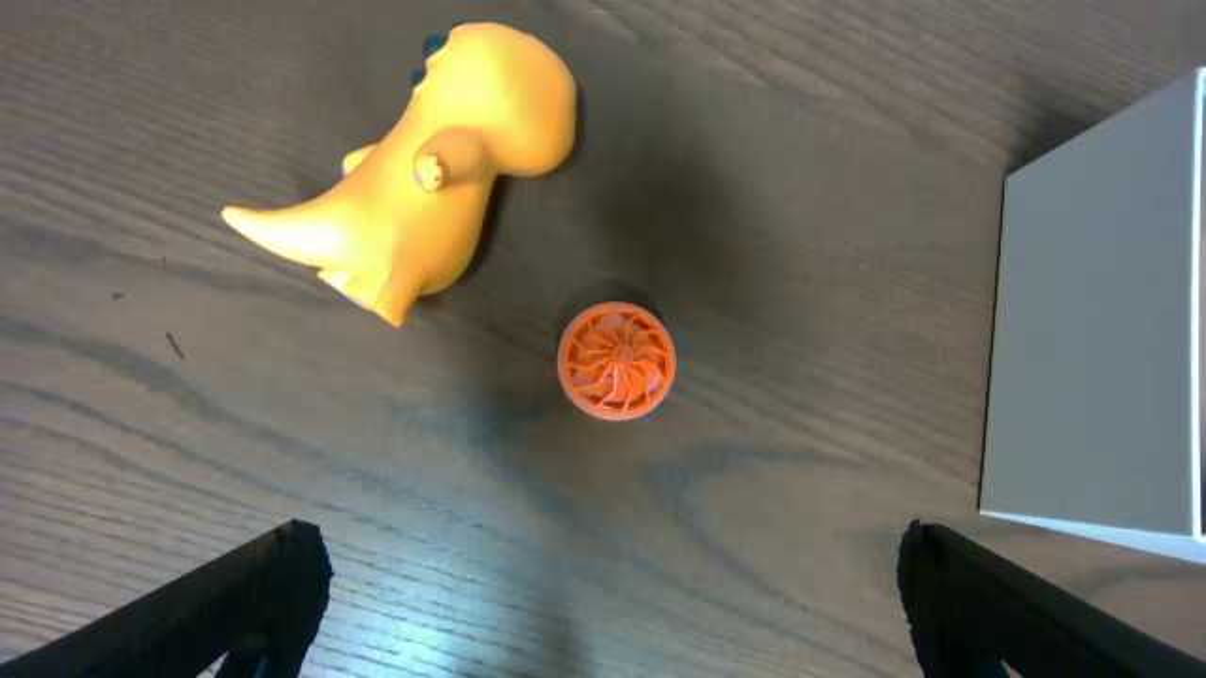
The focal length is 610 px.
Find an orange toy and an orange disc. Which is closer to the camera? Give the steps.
Orange toy: pixel (387, 232), depth: about 22.6 cm
Orange disc: pixel (617, 349), depth: about 26.2 cm
Compare the depths: 22.6 < 26.2
Closer: orange toy
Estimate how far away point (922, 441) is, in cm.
30.4
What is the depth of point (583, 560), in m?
0.27
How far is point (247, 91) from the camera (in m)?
0.29
